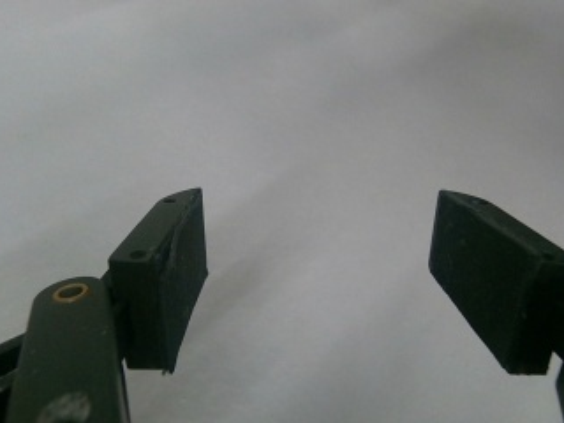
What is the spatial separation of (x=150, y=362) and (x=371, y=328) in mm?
102

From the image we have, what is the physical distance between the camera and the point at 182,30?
19.1 centimetres

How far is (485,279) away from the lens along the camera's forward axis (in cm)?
8.2

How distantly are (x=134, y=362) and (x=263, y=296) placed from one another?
0.077m

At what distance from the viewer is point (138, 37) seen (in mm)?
182

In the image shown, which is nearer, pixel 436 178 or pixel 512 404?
pixel 512 404

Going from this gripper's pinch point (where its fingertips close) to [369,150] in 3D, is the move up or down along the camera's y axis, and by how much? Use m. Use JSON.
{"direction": "up", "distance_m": 0.032}

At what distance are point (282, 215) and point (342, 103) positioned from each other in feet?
0.249

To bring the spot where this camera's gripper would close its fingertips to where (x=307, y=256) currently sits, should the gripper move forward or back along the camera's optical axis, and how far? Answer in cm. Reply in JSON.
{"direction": "forward", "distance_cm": 4.8}

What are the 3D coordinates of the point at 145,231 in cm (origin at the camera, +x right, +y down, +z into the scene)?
(-2.8, 0.4, 7.9)

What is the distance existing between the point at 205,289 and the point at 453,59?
21.1cm

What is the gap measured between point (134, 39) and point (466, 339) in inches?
7.99

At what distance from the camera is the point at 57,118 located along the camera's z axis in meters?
0.154

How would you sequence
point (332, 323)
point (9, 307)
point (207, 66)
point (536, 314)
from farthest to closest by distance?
point (207, 66) → point (332, 323) → point (9, 307) → point (536, 314)

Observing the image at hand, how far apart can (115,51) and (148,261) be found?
0.476ft

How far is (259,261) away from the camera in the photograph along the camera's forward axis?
15.3cm

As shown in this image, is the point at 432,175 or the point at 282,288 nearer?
the point at 282,288

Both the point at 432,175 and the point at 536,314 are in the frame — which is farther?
the point at 432,175

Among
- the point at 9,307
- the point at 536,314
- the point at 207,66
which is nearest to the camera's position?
the point at 536,314

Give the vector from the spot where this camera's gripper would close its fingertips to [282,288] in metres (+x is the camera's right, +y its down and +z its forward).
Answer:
(-0.009, 0.028, 0.039)

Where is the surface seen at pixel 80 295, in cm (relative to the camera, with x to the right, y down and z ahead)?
(-3.6, 1.5, 6.8)

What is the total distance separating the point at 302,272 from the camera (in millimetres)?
156

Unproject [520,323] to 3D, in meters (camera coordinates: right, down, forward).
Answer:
(0.045, 0.021, 0.072)

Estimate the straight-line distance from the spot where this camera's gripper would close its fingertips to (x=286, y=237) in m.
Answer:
0.050

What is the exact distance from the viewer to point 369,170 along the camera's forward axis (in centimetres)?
18.7

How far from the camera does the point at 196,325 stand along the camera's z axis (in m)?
0.137

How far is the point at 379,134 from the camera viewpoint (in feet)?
0.650
